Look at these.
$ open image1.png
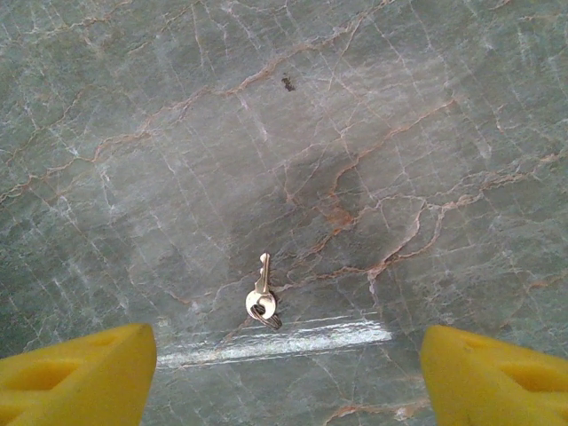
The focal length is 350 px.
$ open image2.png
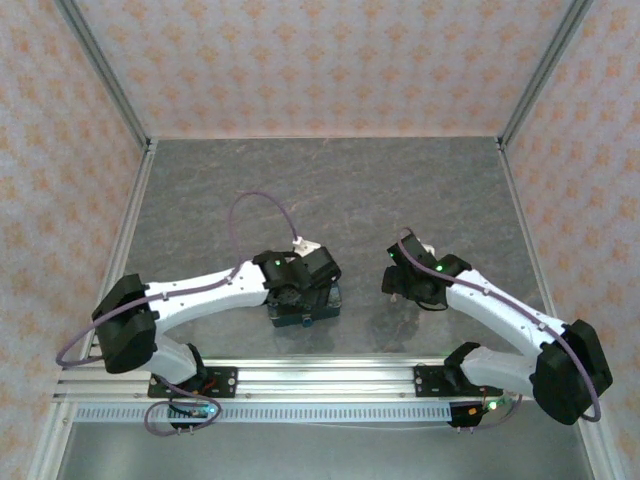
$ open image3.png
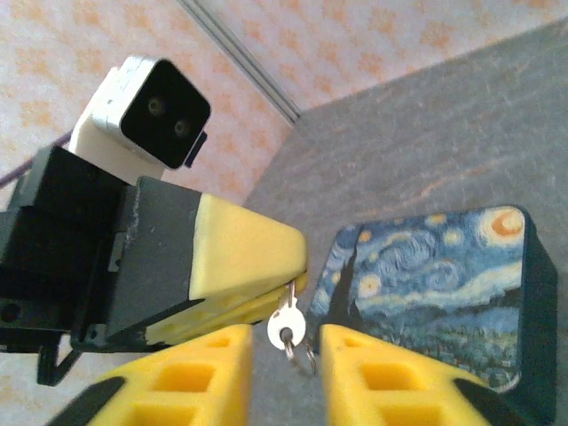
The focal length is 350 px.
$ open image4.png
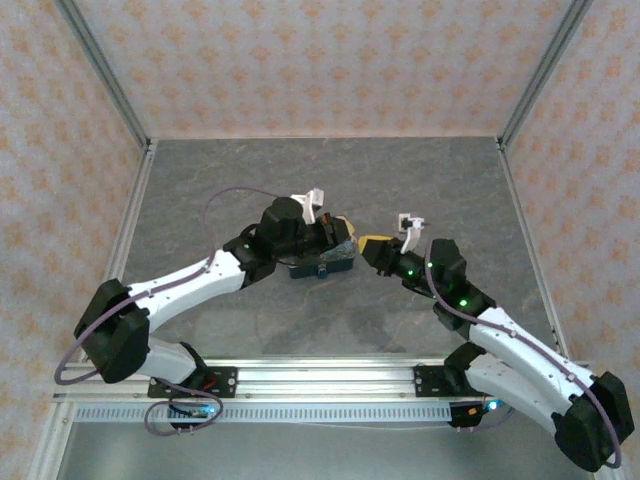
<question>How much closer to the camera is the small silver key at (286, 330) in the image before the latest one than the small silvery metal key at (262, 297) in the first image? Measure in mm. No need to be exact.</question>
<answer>40</answer>
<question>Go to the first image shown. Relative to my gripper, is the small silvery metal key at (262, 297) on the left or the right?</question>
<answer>left</answer>
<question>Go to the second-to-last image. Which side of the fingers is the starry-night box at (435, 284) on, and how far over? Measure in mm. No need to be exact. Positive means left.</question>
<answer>-106</answer>
